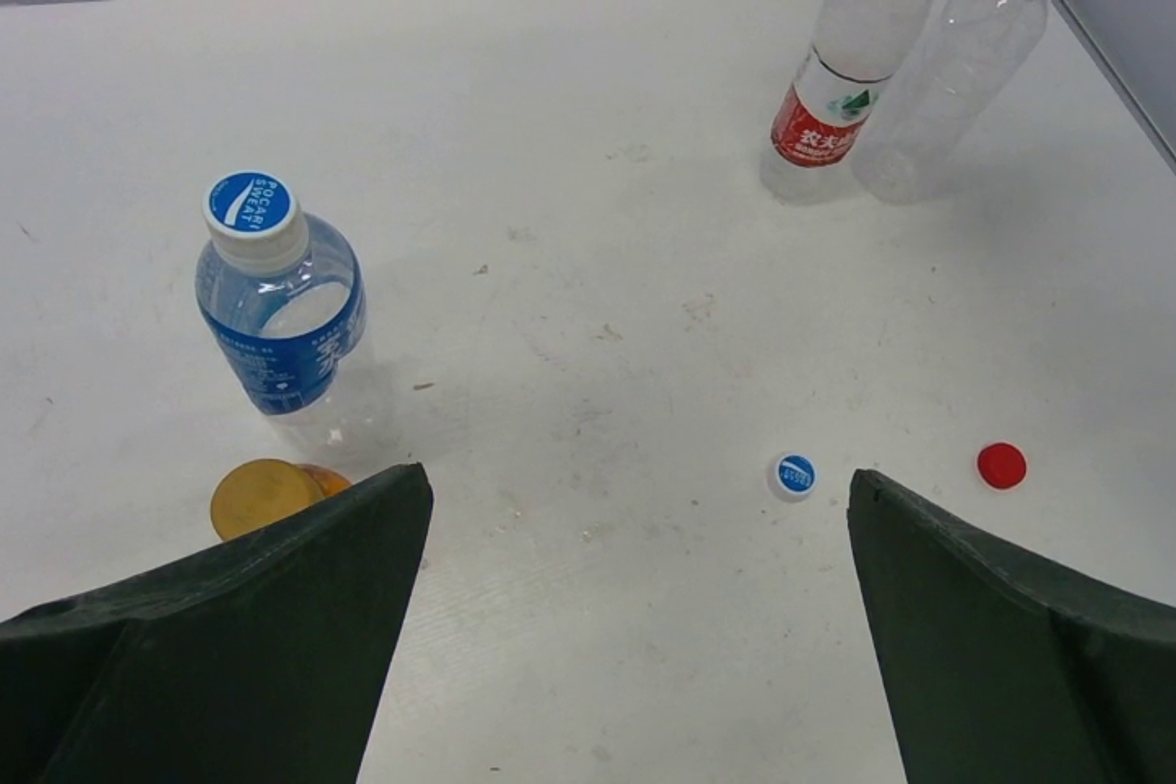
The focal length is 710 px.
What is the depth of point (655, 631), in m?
0.415
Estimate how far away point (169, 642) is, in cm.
7.1
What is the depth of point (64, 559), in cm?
36.8
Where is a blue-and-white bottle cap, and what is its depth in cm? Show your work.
Position in the image: (258, 227)
Opposite edges: (239, 171), (273, 272)
Apparent size = sqrt((273 - 239)^2 + (272 - 171)^2) = 107 px
True size: about 3.5 cm
Depth = focal length * true size / apparent size = 710 * 3.5 / 107 = 23.2 cm
